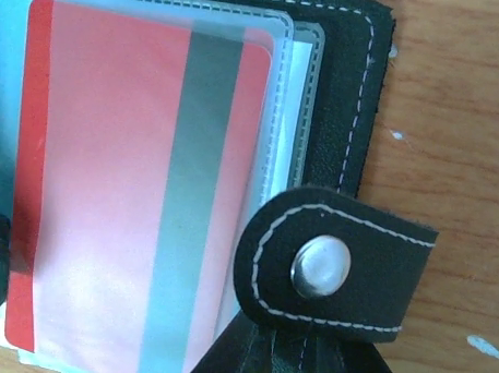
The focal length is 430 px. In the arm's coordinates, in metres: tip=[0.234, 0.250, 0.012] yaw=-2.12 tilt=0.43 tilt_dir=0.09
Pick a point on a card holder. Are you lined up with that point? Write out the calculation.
Card holder: pixel (87, 64)
Spot straight below the gripper: (298, 317)
Gap right in the picture ≈ -0.043 m
Gap up in the picture ≈ 0.056 m
Picture right, in the arm's axes = (cos(yaw), sin(yaw)) = (cos(-2.12), sin(-2.12)) = (-0.522, -0.853)
Picture up, in the arm's axes = (-sin(yaw), cos(yaw)) = (0.853, -0.522)
Move = gap right · picture right + gap up · picture up = -0.043 · (-0.522, -0.853) + 0.056 · (0.853, -0.522) = (0.070, 0.007) m
New position = tip + move = (0.234, 0.250) + (0.070, 0.007) = (0.304, 0.257) m
Distance to move = √(0.070² + 0.007²) = 0.070 m
Lined up (within 0.02 m)? 0.070 ≥ 0.02, so no
